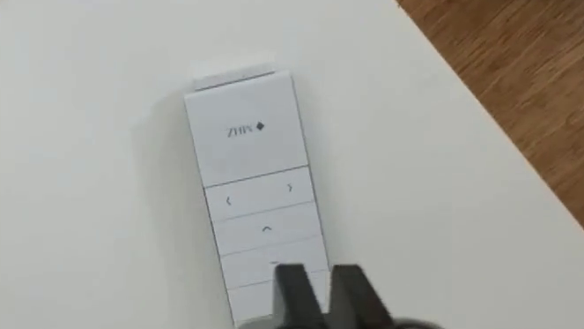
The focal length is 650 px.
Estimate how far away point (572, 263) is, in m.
0.26
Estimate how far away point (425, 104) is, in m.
0.26
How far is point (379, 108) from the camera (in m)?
0.26
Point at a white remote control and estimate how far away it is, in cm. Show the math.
Location: (243, 111)
Opposite edges: (207, 206), (312, 184)
Size in the image = sqrt((312 - 207)**2 + (206 - 184)**2) = 107 px
Physical size ~ 4.1 cm
Depth = focal length * physical size / size in the image = 650 * 4.1 / 107 = 24.9 cm
